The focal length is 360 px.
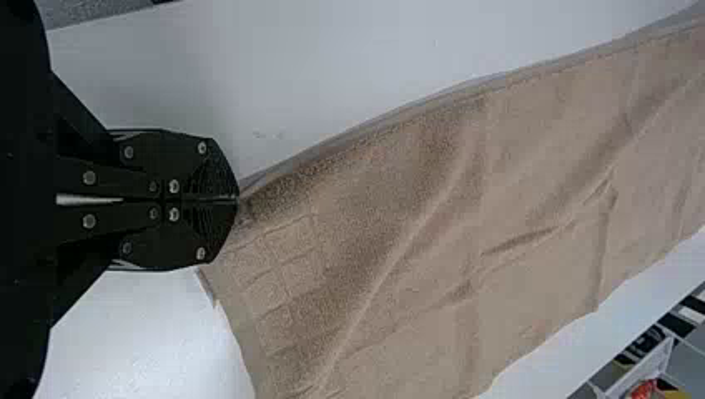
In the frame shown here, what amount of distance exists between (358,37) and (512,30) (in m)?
0.128

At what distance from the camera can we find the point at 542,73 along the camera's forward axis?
0.954 feet

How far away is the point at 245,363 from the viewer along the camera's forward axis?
24.6cm

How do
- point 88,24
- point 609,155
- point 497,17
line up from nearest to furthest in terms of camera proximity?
point 88,24, point 497,17, point 609,155

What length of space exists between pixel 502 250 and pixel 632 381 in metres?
1.962

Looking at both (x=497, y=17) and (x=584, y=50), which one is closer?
(x=497, y=17)

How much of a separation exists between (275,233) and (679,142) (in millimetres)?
479

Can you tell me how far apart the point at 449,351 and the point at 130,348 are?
269 millimetres

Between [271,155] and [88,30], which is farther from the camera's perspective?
[271,155]

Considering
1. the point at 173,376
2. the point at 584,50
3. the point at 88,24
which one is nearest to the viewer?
the point at 88,24

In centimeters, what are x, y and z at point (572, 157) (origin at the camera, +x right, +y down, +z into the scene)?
(20.4, -3.9, 34.0)

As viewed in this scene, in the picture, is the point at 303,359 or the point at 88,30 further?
the point at 303,359

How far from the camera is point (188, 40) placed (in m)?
0.173

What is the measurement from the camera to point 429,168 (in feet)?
0.865

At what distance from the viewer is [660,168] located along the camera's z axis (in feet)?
1.380

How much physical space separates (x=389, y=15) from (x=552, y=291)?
34.4 centimetres

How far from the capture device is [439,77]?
248 millimetres

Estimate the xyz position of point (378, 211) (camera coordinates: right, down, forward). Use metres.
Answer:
(0.014, 0.010, 0.255)

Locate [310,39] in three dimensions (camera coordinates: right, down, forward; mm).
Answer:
(-27, -89, 201)

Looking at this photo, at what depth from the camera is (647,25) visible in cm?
33.4

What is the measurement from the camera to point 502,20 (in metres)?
0.257

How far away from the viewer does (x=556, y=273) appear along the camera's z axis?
39.1 centimetres

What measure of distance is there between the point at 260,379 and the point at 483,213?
0.217m
